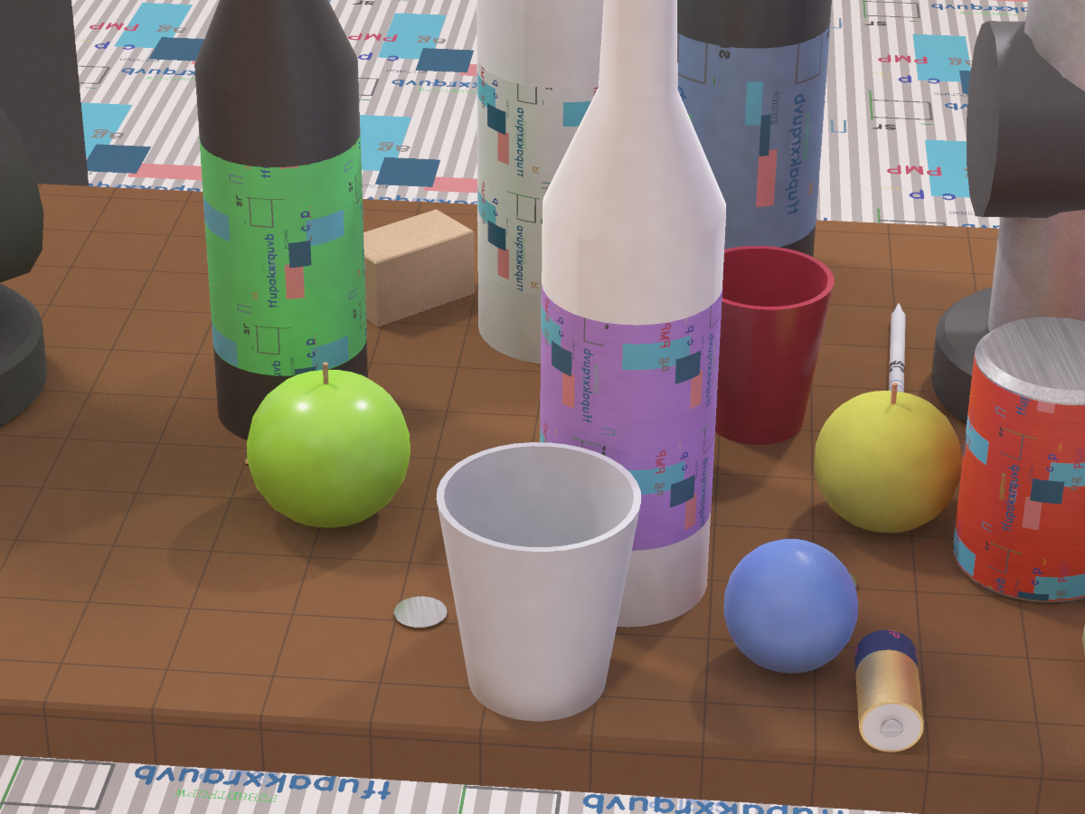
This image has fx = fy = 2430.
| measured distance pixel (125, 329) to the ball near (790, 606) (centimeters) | 45.7 |
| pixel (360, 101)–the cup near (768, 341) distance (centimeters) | 227.5 |
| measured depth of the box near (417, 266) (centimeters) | 130.0 |
